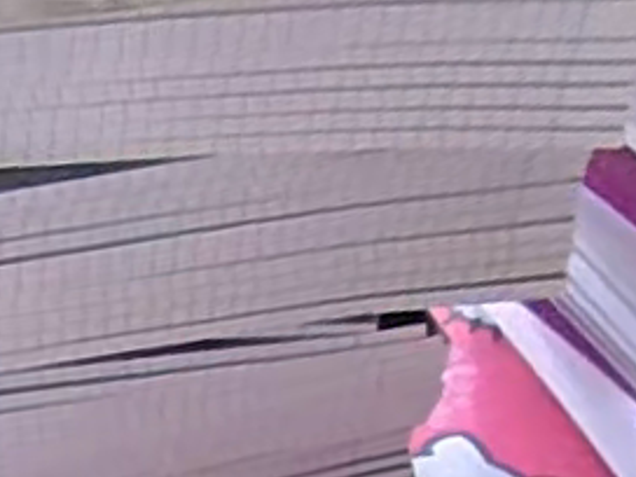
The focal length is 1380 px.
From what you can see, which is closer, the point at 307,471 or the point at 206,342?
the point at 206,342

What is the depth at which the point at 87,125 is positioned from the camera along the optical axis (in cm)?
35.3

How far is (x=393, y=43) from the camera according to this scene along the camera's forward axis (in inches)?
14.39

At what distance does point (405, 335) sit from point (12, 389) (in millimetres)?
119

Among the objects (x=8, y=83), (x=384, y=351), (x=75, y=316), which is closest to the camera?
(x=8, y=83)

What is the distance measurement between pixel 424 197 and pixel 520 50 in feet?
0.167

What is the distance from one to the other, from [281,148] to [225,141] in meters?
0.016

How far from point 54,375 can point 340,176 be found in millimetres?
97

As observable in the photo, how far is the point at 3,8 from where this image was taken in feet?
0.992

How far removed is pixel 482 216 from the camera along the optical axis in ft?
1.362

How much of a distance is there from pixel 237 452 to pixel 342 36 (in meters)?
0.143

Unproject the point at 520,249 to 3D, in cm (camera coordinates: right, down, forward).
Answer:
(6.1, 0.3, 42.7)

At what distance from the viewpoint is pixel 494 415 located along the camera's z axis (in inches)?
21.84

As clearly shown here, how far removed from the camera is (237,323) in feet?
1.297

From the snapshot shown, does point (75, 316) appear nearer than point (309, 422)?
Yes

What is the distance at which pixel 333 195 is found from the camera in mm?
389

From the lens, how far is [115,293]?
0.375 metres

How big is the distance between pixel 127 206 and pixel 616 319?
0.628ft

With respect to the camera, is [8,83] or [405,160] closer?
[8,83]

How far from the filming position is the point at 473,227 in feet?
1.367

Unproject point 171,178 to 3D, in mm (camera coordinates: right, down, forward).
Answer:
(-39, -16, 367)

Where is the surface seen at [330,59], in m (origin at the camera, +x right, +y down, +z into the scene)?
(0.003, -0.047, 0.362)

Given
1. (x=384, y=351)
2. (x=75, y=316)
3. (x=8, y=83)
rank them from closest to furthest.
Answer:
(x=8, y=83), (x=75, y=316), (x=384, y=351)
